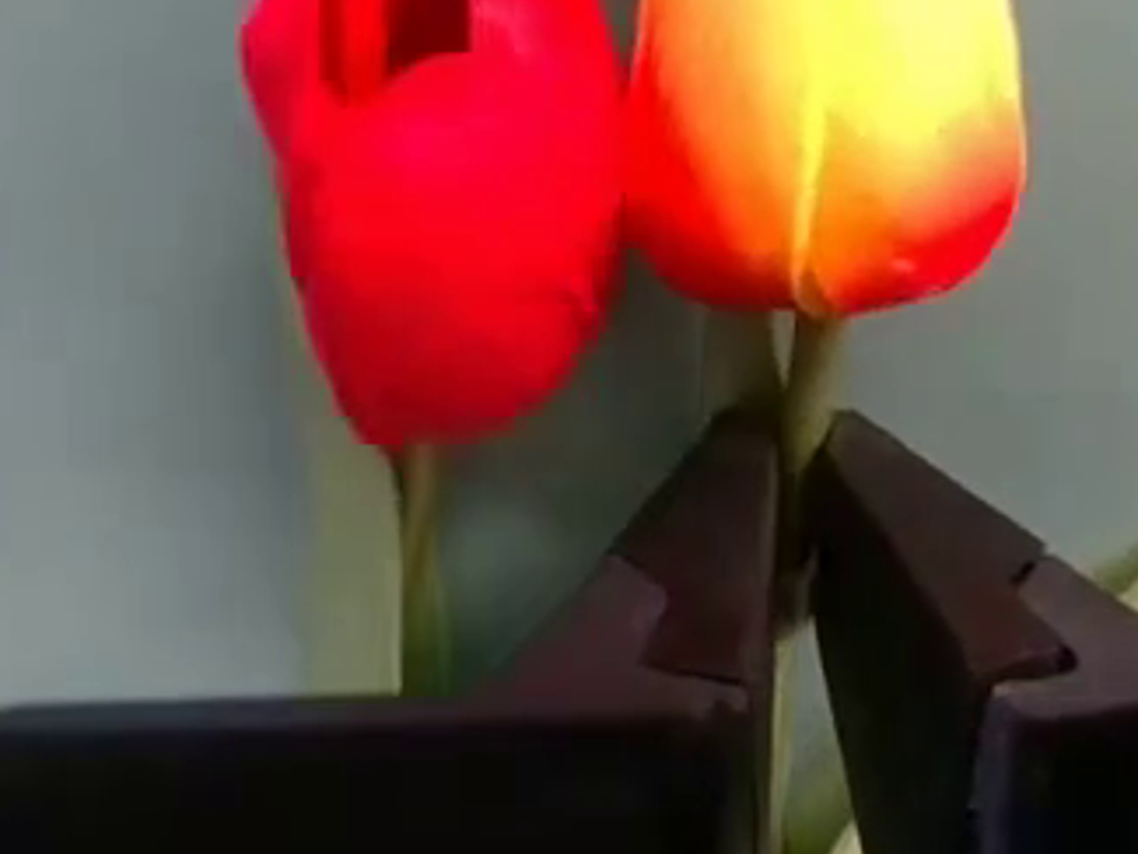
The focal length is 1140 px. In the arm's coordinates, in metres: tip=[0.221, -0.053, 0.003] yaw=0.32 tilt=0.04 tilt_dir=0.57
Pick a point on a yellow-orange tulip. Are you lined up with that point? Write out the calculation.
Yellow-orange tulip: pixel (824, 1)
Spot straight below the gripper: (802, 406)
Error right in the picture ≈ -0.004 m
Error up in the picture ≈ 0.046 m
Picture right, in the arm's axes = (cos(yaw), sin(yaw)) = (cos(0.32), sin(0.32)) = (0.949, 0.315)
Picture up, in the arm's axes = (-sin(yaw), cos(yaw)) = (-0.315, 0.949)
Move = error right × picture right + error up × picture up = -0.004 × (0.949, 0.315) + 0.046 × (-0.315, 0.949) = (-0.018, 0.042) m
New position = tip + move = (0.221, -0.053) + (-0.018, 0.042) = (0.203, -0.011) m
Length of the move = √((-0.018)² + 0.042²) = 0.046 m
Lined up (within 0.02 m)? 0.046 ≥ 0.02, so no
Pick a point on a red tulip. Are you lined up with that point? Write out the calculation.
Red tulip: pixel (439, 89)
Spot straight below the gripper: (802, 406)
Error right in the picture ≈ -0.030 m
Error up in the picture ≈ 0.039 m
Picture right, in the arm's axes = (cos(yaw), sin(yaw)) = (cos(0.32), sin(0.32)) = (0.949, 0.315)
Picture up, in the arm's axes = (-sin(yaw), cos(yaw)) = (-0.315, 0.949)
Move = error right × picture right + error up × picture up = -0.030 × (0.949, 0.315) + 0.039 × (-0.315, 0.949) = (-0.041, 0.028) m
New position = tip + move = (0.221, -0.053) + (-0.041, 0.028) = (0.180, -0.025) m
Length of the move = √((-0.041)² + 0.028²) = 0.050 m
Lined up (within 0.02 m)? 0.050 ≥ 0.02, so no
